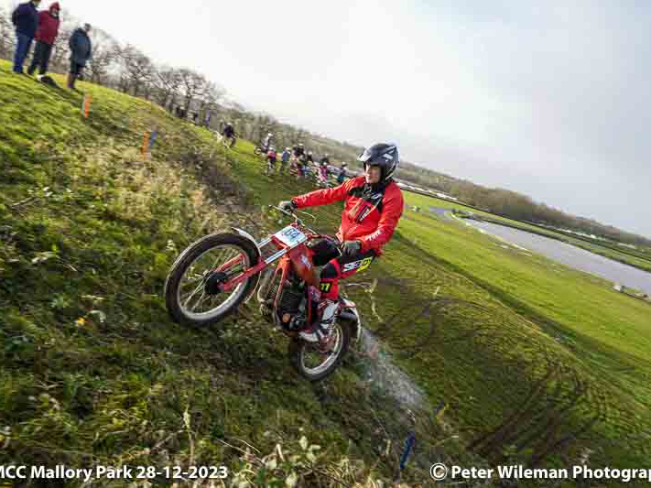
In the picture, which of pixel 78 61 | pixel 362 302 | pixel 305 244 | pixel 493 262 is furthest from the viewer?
pixel 493 262

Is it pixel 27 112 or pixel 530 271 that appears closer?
pixel 27 112

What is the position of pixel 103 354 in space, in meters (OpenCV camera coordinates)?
(-2.15, 1.07, 3.33)

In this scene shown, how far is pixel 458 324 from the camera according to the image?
1325cm

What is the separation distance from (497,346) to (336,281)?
396 inches

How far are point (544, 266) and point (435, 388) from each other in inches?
1934

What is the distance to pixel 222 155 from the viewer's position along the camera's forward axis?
21.4m

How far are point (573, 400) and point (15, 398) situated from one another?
14185 mm

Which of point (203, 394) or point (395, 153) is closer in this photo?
point (203, 394)

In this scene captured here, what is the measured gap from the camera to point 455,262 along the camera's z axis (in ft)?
94.8

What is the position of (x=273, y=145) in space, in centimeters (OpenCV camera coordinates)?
(-413, -778, 2759)

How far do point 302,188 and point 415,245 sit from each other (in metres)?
9.78

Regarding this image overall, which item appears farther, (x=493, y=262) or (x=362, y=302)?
(x=493, y=262)

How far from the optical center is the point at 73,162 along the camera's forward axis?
263 inches

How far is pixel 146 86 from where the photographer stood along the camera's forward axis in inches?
2926

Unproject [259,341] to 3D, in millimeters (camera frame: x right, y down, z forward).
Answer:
(-1014, 1484, 5360)

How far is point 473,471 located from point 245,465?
608cm

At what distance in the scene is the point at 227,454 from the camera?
10.5 feet

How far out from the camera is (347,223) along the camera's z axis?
5.54 meters

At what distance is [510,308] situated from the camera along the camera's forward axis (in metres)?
20.7

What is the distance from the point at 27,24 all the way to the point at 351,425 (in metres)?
15.5

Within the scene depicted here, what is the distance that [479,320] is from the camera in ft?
47.5

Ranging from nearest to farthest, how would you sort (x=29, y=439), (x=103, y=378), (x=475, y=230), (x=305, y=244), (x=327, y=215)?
(x=29, y=439) < (x=103, y=378) < (x=305, y=244) < (x=327, y=215) < (x=475, y=230)
